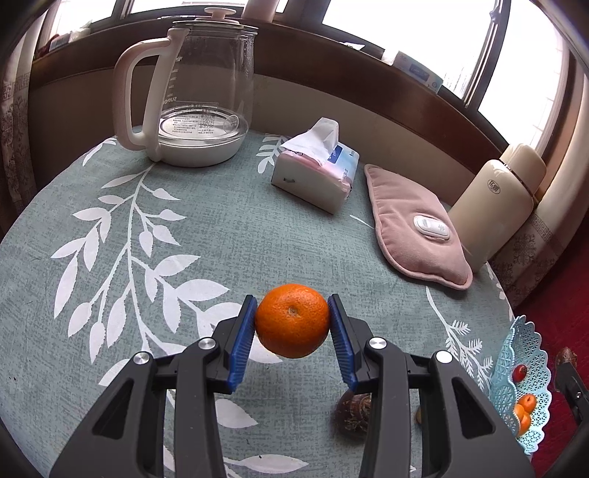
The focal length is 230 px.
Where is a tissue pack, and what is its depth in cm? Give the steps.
Pixel: (324, 185)
Edge pixels: (282, 151), (352, 186)
Span in pixels = sqrt((352 - 282)^2 + (186 - 151)^2) = 78 px
Real span: about 8.9 cm
Depth = focal length * real span / span in pixels = 230 * 8.9 / 78 = 26.2 cm
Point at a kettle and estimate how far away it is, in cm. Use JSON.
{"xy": [197, 117], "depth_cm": 24.7}
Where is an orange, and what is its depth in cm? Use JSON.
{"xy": [293, 312], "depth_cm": 10.3}
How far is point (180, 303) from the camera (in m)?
0.14
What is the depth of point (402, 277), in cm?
23.2
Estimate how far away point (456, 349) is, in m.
0.18
